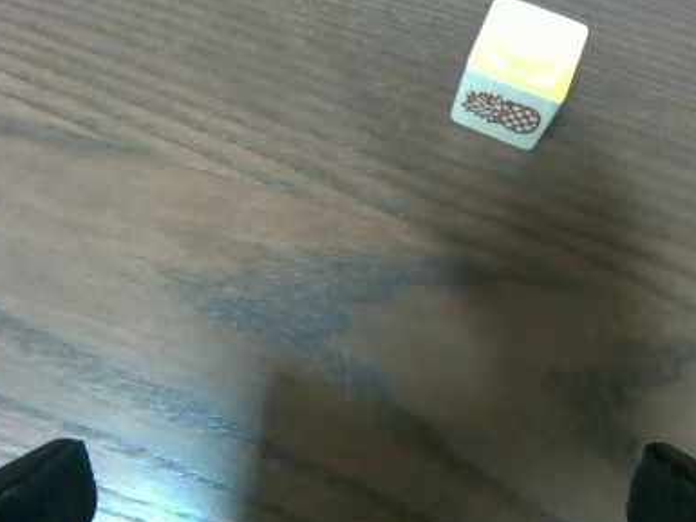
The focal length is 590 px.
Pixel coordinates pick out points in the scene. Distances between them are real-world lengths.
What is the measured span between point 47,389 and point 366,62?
145mm

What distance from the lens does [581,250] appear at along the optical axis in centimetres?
18.4

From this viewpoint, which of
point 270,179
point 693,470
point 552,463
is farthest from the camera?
point 270,179

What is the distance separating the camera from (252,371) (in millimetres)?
172

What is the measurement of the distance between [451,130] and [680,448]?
120 millimetres

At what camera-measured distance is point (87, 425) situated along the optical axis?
167mm

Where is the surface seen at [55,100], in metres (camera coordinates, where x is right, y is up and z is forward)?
(-0.098, 0.054, 0.198)

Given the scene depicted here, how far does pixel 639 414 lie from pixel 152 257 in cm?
15.3

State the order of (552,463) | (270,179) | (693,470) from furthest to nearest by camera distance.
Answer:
(270,179)
(552,463)
(693,470)

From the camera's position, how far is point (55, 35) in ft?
0.675

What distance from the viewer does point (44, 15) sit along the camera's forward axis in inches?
8.20

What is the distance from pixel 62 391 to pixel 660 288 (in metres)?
0.183

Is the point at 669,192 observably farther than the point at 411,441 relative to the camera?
Yes

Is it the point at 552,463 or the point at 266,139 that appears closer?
the point at 552,463

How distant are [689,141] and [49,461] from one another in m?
0.207

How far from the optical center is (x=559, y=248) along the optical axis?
18.5 cm

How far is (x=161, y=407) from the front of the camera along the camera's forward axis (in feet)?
0.554

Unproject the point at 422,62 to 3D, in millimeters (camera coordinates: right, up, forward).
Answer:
(26, 69, 204)

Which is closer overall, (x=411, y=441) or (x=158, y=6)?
(x=411, y=441)

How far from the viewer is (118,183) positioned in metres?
0.189

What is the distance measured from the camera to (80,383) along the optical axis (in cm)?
17.1

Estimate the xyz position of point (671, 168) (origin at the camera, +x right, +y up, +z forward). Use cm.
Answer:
(10.8, 3.1, 19.3)

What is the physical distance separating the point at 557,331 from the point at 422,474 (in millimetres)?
59
